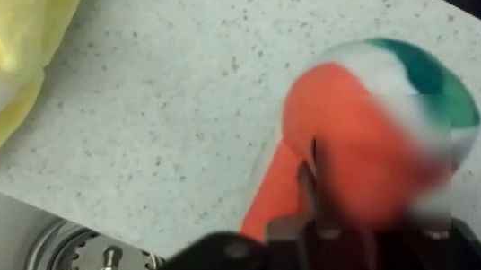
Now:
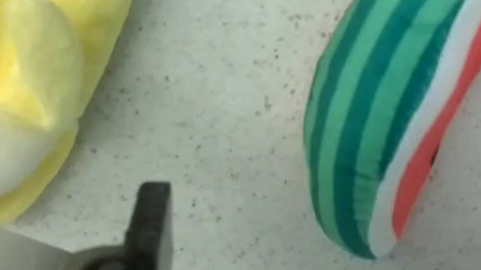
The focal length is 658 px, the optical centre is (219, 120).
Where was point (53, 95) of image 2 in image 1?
[14, 34]
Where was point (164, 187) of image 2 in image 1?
moved
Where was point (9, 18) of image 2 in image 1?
out of view
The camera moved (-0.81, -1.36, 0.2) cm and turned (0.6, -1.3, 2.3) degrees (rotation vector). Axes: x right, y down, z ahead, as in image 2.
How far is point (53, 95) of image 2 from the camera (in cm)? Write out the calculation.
Match in image 1: (14, 34)
Lens distortion: small
With the camera's turn undone = (14, 34) rotated by (-0.6, 1.3, -2.3) degrees = (27, 49)
Disparity in y = 49 − 95 = -46 px
Pixels from centre = 49 − 120 = -71 px
Depth = (focal length × move down − pixels from centre × move ahead) ÷ disparity = (658 × (-1.36) − (-71) × 0.2) ÷ (-46) = (-894.88 − (-14.2)) ÷ (-46) = -880.68 ÷ (-46) = 19.1 cm
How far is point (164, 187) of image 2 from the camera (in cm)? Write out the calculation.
Match in image 1: it moved, so can't triangulate
Depth by eye ≈ 15.1 cm
